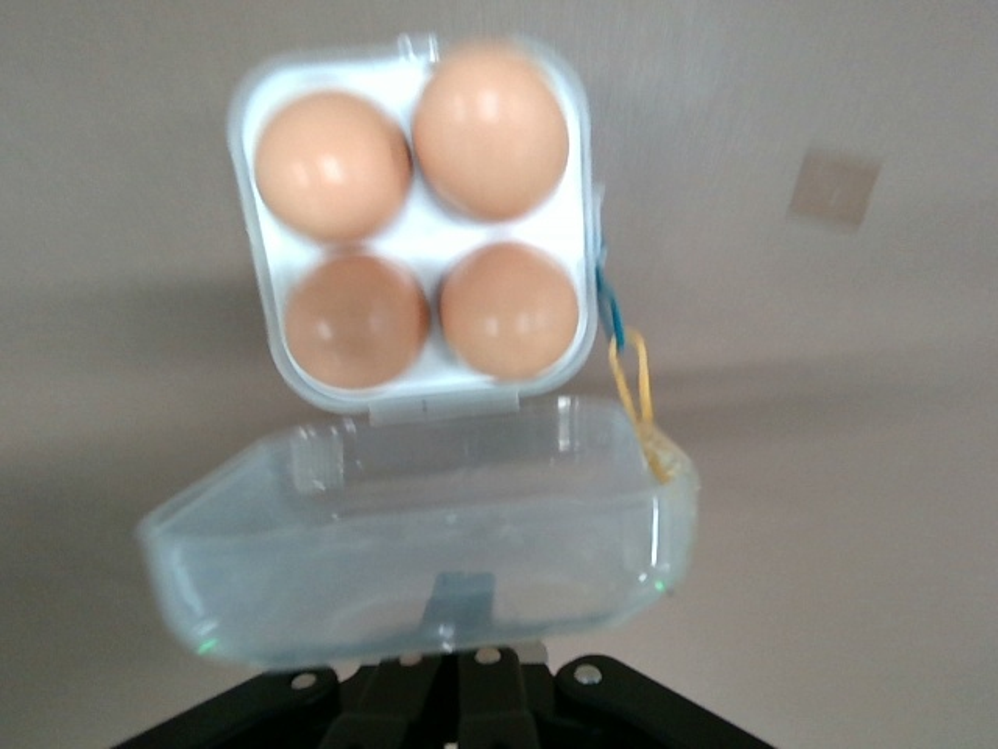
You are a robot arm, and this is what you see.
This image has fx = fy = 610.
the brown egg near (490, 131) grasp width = 3.8 cm
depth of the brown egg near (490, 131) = 14.9 cm
